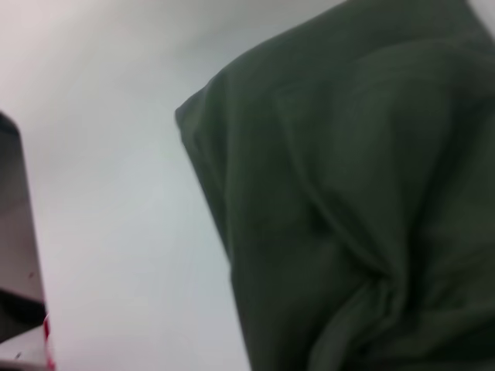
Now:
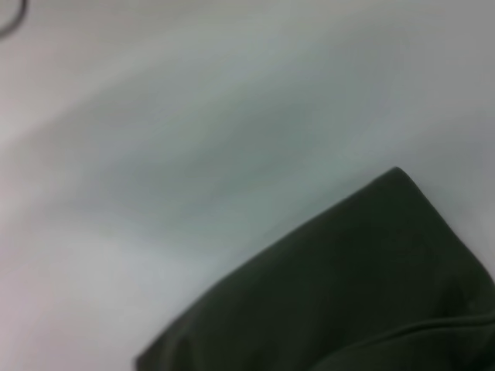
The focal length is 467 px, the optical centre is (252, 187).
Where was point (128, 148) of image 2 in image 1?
out of view
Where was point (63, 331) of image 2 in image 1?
[126, 98]
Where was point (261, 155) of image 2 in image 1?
out of view
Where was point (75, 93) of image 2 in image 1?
out of view
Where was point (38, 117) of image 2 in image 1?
out of view
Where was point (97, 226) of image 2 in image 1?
[159, 22]
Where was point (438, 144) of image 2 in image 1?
out of view
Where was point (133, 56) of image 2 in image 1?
out of view
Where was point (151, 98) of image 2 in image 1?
out of view
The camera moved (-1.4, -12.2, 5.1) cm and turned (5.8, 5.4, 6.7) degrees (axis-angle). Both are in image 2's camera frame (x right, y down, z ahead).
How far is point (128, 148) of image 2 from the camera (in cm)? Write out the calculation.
Same point in image 1: out of view, so can't triangulate
Depth by eye ≈ 39.8 cm
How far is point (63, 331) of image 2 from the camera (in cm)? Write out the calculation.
Same point in image 1: (126, 98)
Lens distortion: small
Without the rotation = (126, 98) rotated by (-5.8, -5.4, -6.7) degrees = (72, 162)
Disparity in y = 162 - 331 = -169 px
Pixels from centre = 162 - 187 = -25 px
Depth = (focal length * move down - pixels from centre * move ahead) / disparity = (467 * (-12.2) - (-25) * 5.1) / (-169) = (-5697.4 - (-127.5)) / (-169) = -5569.9 / (-169) = 33.0 cm
